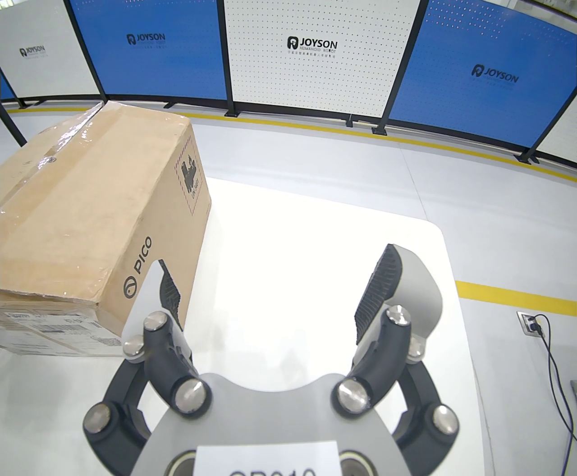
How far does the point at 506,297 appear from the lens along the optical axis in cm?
103.7

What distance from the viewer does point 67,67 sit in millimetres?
1997

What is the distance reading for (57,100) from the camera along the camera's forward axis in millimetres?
2303

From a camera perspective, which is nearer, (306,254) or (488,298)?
(306,254)

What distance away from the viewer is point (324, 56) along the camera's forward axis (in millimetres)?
1714

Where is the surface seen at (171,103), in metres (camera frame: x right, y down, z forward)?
(-1.179, -1.496, 2.223)

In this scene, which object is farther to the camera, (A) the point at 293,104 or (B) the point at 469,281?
(A) the point at 293,104

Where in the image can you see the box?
(90, 215)

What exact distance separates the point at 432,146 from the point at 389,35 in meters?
1.002

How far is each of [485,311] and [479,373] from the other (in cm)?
30.5

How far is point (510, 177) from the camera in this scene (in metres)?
1.718

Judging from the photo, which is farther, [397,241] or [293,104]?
[293,104]

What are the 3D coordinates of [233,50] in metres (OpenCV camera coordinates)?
(-0.425, -1.696, 1.777)

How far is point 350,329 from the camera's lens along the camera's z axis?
0.310 m

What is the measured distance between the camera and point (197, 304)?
1.061 ft

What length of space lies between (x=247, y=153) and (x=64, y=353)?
1.667m

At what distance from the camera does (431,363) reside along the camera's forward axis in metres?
0.284

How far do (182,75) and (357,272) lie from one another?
2.589m
